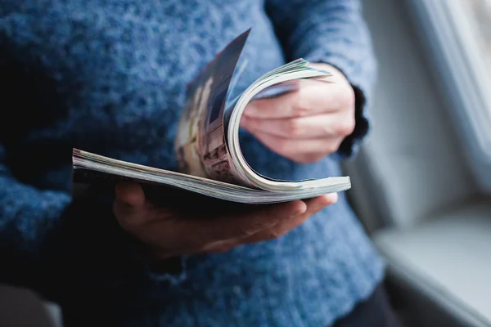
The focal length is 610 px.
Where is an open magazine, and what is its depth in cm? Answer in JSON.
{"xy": [218, 141], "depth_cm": 48.3}
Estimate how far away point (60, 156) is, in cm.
66.0
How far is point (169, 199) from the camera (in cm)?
53.8
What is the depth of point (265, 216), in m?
0.496
